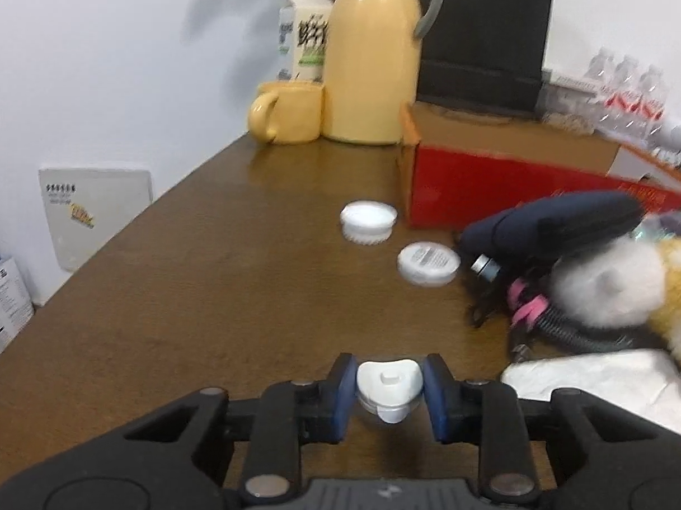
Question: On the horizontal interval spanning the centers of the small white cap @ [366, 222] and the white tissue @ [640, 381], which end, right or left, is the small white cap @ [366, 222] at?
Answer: left

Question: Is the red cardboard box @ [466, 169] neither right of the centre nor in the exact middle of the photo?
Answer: no

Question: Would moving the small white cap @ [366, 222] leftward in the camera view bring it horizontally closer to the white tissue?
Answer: no

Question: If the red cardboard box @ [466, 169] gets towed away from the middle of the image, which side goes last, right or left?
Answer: left

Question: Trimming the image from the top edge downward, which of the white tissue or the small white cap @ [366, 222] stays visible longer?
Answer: the white tissue

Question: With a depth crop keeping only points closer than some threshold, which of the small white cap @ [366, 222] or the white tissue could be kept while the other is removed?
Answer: the white tissue

